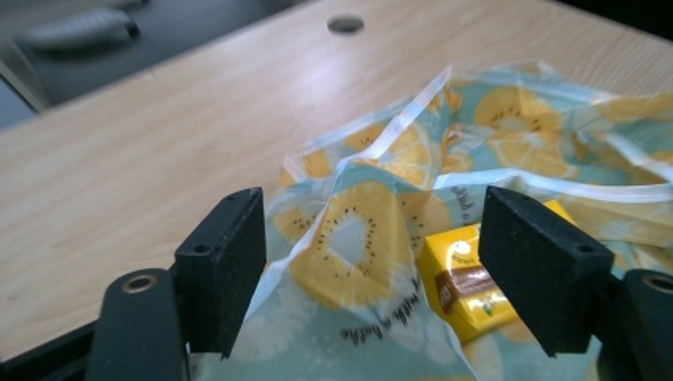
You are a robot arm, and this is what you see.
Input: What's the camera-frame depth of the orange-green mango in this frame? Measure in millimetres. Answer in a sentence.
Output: This image doesn't seem to have an orange-green mango in it.
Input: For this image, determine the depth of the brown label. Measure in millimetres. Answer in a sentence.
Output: Its depth is about 131 millimeters.
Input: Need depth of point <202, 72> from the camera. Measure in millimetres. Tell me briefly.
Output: Roughly 406 millimeters.
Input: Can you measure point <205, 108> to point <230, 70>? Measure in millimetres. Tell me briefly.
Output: Roughly 68 millimeters.
